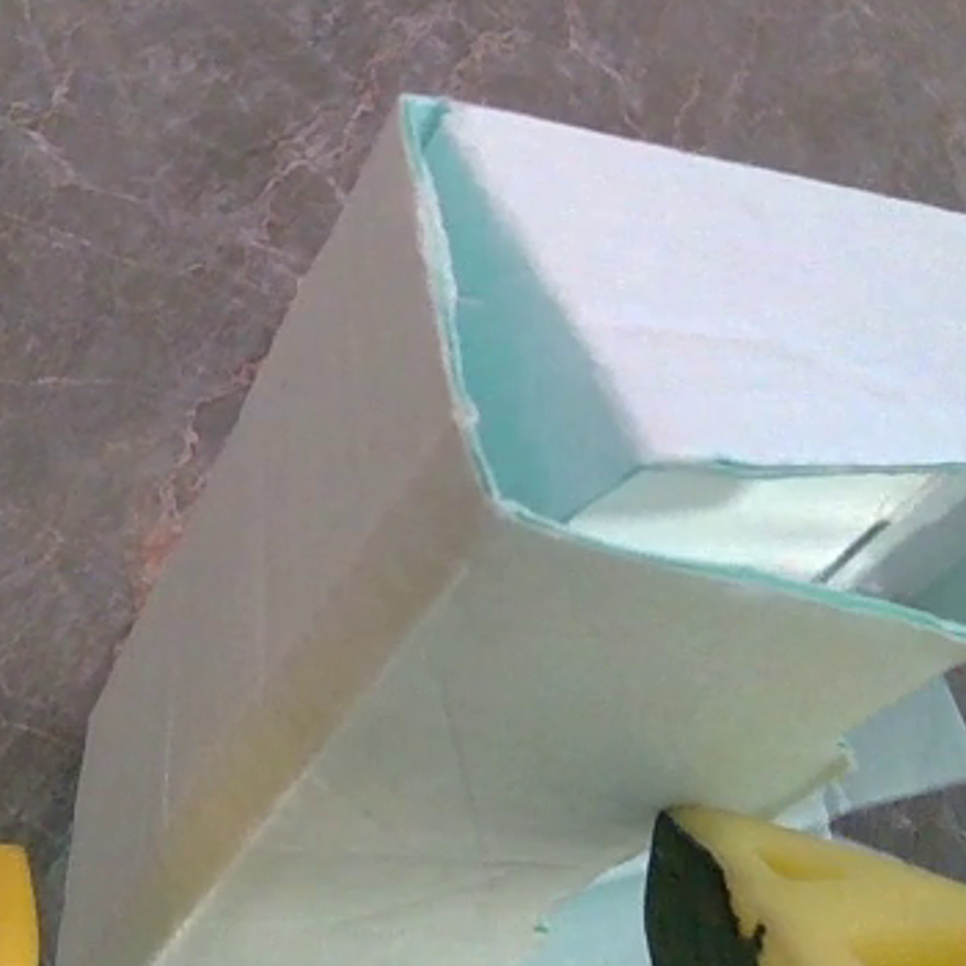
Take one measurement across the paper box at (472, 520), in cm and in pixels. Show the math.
True size ~ 5.6 cm
Opposite edges: (293, 307), (709, 803)
Size in pixels = sqrt((709 - 293)**2 + (803 - 307)**2) = 647 px
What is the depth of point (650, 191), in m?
0.093
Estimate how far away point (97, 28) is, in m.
0.215
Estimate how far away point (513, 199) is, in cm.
8.2
